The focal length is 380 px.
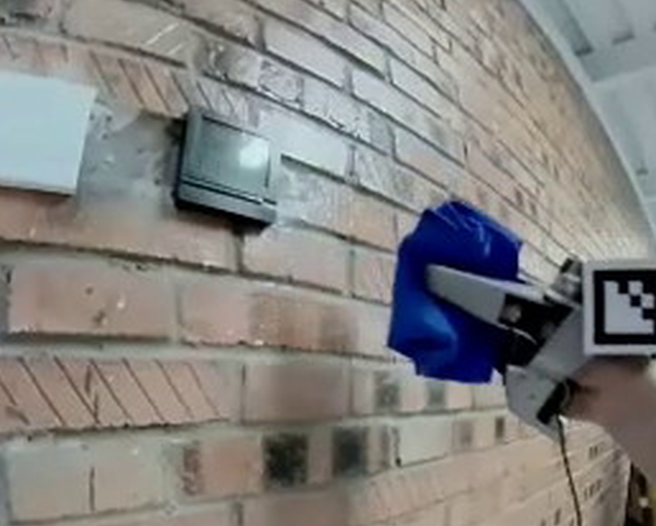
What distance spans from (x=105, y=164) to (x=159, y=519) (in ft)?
0.880

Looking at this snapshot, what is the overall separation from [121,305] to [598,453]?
1.327 m

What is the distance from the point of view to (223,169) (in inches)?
12.78

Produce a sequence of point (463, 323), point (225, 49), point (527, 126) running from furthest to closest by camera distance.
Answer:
point (527, 126), point (225, 49), point (463, 323)

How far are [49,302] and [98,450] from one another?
0.348 ft

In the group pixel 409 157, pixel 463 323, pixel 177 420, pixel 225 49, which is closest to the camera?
pixel 177 420

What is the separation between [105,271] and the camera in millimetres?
254

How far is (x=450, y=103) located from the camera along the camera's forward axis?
0.637m

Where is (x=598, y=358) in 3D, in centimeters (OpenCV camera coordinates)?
(20.2, 5.8, 25.1)

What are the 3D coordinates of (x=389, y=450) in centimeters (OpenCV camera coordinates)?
(7.1, 20.2, 38.6)

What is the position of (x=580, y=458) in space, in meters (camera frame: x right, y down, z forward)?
(0.688, 0.466, 0.831)

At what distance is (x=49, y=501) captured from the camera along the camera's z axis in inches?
7.18

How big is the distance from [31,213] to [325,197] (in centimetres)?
26.1

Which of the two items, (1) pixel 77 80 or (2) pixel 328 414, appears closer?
(1) pixel 77 80

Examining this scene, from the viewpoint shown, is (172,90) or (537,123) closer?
(172,90)

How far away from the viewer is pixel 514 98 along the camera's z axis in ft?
2.824

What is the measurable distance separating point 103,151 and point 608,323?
0.379m

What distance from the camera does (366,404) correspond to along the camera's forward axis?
0.379 metres

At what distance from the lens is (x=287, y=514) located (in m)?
0.289

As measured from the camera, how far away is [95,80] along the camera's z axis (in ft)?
0.936

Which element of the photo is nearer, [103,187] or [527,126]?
[103,187]

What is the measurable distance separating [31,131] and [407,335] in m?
0.312

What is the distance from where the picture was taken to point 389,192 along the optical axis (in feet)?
1.566
